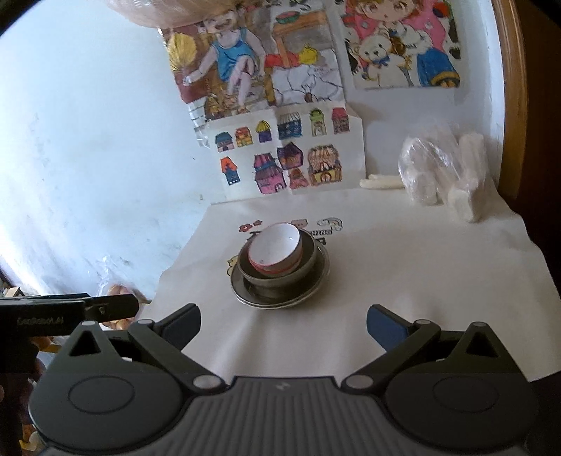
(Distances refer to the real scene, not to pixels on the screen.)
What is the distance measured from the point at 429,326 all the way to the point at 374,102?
554mm

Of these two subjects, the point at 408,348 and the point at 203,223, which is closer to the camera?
the point at 408,348

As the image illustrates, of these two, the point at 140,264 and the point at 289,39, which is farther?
the point at 140,264

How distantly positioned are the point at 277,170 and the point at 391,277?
15.59 inches

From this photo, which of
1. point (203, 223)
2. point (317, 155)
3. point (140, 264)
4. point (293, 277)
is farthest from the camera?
point (140, 264)

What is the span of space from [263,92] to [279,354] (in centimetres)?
53.0

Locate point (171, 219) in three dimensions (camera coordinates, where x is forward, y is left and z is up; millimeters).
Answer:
(808, 372, 82)

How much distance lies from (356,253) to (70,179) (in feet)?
3.507

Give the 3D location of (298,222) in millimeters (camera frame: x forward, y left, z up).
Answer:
(569, -32, 48)

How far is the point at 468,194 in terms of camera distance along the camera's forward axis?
1.251ft

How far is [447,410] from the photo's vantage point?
0.040m

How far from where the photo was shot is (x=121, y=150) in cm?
65.8

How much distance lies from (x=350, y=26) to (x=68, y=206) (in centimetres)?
122.8

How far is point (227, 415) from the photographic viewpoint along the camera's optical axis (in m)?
0.044

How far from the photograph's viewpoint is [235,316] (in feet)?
1.328

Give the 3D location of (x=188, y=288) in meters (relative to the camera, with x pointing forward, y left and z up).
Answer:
(0.487, 0.190, -0.088)

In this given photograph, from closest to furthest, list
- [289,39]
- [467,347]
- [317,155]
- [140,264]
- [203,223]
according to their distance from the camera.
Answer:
1. [467,347]
2. [289,39]
3. [317,155]
4. [203,223]
5. [140,264]

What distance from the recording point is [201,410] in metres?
0.045

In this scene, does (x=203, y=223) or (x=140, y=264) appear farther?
(x=140, y=264)

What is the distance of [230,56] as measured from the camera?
1.523 feet

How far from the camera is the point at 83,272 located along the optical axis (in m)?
1.178

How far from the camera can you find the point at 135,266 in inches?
40.07

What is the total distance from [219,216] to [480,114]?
72.3cm
